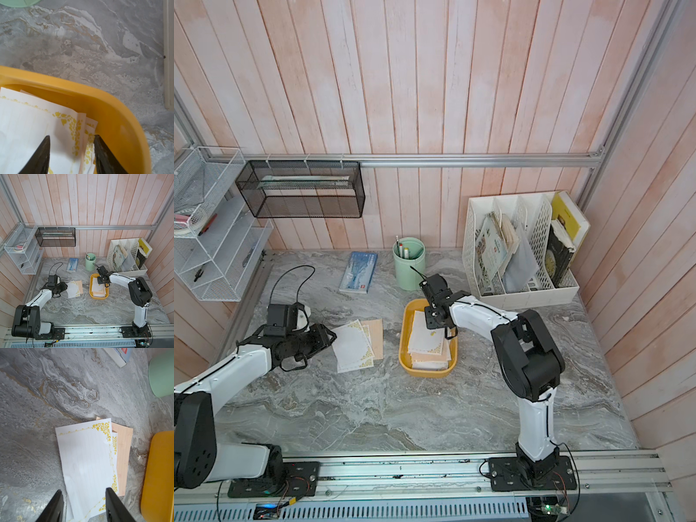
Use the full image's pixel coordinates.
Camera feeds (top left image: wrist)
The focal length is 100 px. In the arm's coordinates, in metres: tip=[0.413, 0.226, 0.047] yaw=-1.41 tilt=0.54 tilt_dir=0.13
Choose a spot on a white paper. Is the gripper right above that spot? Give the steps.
White paper: pixel (24, 128)
Spot straight below the gripper: (73, 135)
Gap right in the picture ≈ -0.057 m
Gap up in the picture ≈ 0.007 m
Picture right, in the arm's axes = (cos(yaw), sin(yaw)) = (cos(-1.41), sin(-1.41)) = (0.160, -0.987)
Picture up, in the arm's axes = (-sin(yaw), cos(yaw)) = (0.987, 0.160)
Move = gap right * picture right + gap up * picture up = -0.057 * (0.160, -0.987) + 0.007 * (0.987, 0.160) = (-0.002, 0.057) m
Target = tip + move = (0.413, 0.226) + (-0.002, 0.057) = (0.411, 0.283) m
Length of the move = sqrt((-0.002)^2 + 0.057^2) = 0.057 m
Lined up (within 0.02 m)? 0.057 >= 0.02, so no
